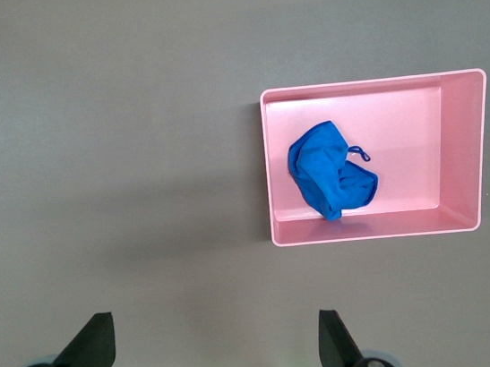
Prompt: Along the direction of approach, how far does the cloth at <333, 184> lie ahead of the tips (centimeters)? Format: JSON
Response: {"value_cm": 39.3}

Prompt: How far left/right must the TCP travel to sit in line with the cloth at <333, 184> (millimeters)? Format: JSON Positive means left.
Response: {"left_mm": -164}

